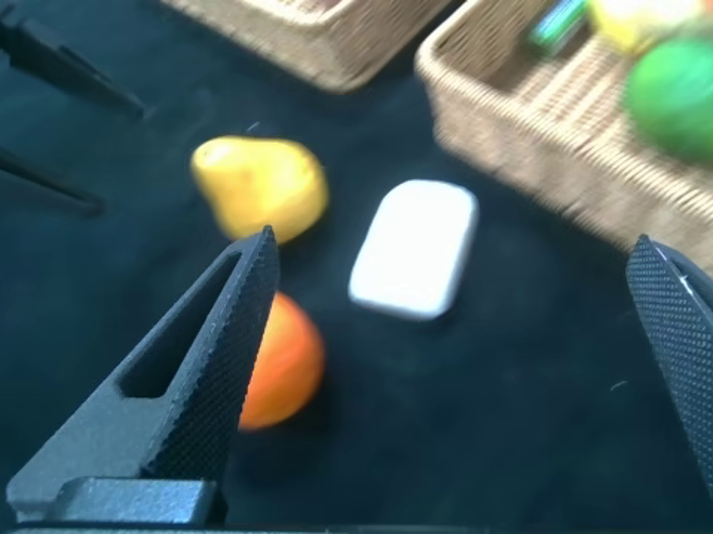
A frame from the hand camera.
Operator: If a detector's box slid from the yellow pear at x=260, y=175 onto the white soap bar at x=412, y=257 by mistake, did it slide right or left?
A: right
B: left
Robot: A
Operator: If the image were spun a whole turn in its own plane, would the white soap bar at x=412, y=257 lie to the left or right of the yellow pear at x=260, y=175?
A: right
B: left
Robot: A
